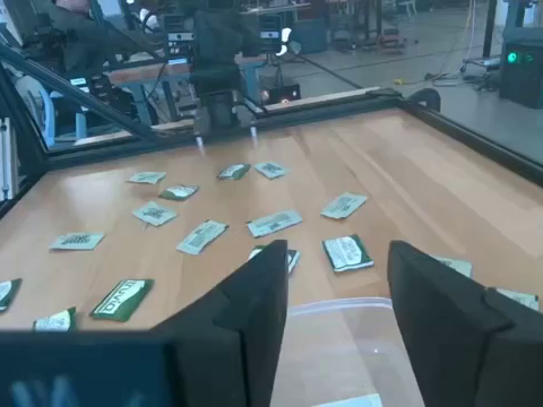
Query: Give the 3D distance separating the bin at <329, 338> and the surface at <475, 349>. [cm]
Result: Approximately 24cm
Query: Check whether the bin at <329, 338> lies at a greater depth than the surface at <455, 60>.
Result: No
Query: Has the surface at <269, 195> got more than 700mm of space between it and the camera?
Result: No
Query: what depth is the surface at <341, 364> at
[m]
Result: Approximately 0.27m
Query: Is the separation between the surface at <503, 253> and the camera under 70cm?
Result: Yes
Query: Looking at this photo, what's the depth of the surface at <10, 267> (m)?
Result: Approximately 0.46m
